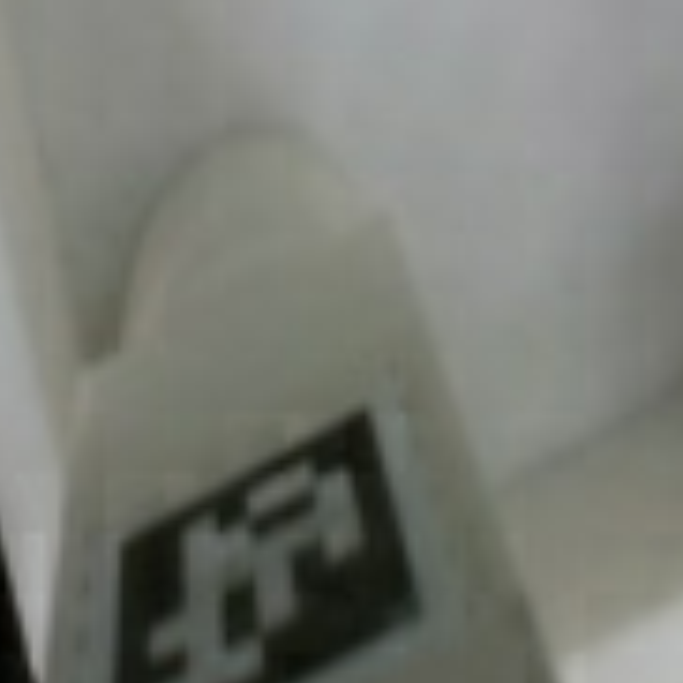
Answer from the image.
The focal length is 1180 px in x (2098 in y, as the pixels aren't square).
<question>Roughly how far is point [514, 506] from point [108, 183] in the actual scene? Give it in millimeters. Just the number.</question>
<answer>55</answer>
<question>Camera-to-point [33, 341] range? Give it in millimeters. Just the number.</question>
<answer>115</answer>
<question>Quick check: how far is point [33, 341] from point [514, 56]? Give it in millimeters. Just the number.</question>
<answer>60</answer>
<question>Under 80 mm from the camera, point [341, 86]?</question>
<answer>no</answer>
